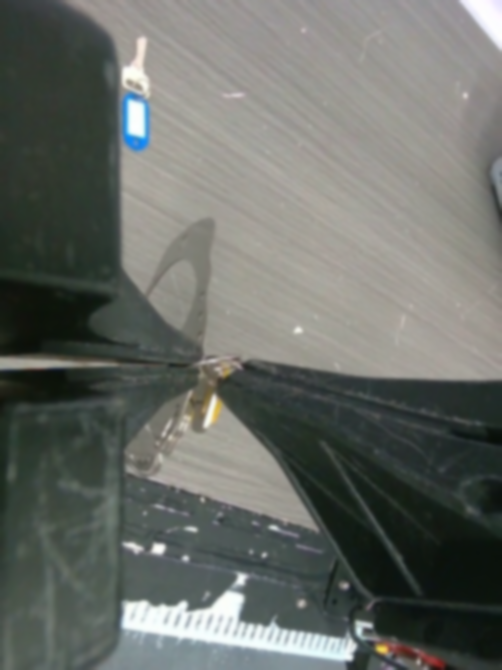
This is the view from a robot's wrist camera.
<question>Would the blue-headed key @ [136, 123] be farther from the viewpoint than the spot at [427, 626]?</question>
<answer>yes</answer>
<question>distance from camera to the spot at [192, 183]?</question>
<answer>Looks like 43.5 centimetres.</answer>
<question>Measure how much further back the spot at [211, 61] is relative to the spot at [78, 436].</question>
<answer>About 42.1 centimetres further away.</answer>
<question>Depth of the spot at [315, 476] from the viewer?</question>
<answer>13.5 centimetres from the camera.</answer>
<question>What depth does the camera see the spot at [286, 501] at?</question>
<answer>Around 46.1 centimetres.</answer>
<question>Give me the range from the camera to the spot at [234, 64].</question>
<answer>I'd estimate 46.5 centimetres.</answer>
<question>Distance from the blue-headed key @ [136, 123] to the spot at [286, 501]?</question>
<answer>Straight line: 38.9 centimetres.</answer>
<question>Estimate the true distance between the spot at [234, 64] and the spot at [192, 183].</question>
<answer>I'd say 13.4 centimetres.</answer>
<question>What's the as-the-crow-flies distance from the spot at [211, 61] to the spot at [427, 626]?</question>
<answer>The distance is about 48.8 centimetres.</answer>
